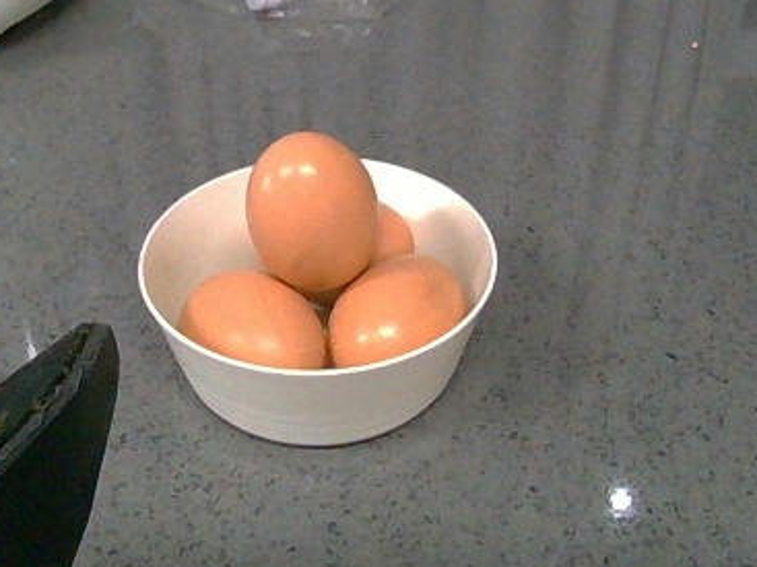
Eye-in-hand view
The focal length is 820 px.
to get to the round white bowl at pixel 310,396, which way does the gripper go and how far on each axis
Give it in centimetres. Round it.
3 left; 11 down; 10 forward

